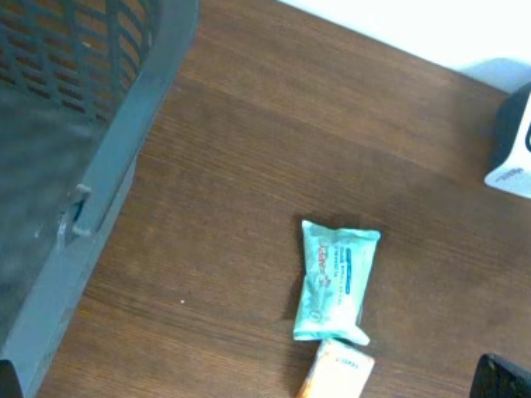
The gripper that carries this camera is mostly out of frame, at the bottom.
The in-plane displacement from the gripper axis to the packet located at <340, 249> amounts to 3.8 in right and 6.7 in down.
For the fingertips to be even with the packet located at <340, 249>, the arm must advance 14.1 in.
